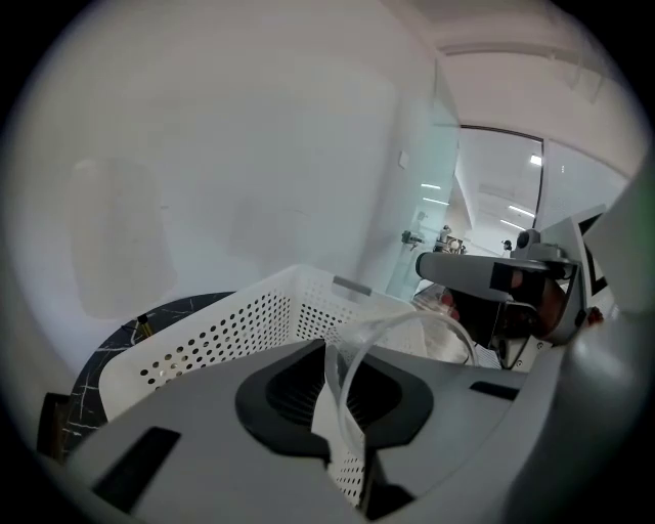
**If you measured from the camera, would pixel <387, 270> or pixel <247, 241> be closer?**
Pixel <247, 241>

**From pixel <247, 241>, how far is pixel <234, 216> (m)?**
0.091 meters

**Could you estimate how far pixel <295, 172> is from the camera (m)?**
0.482 meters

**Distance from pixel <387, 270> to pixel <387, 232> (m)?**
0.254 meters

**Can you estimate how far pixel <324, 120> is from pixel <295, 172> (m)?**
0.238 meters

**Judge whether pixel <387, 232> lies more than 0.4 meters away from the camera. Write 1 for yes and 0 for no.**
1

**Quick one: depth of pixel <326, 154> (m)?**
0.516 meters

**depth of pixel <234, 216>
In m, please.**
0.427 meters

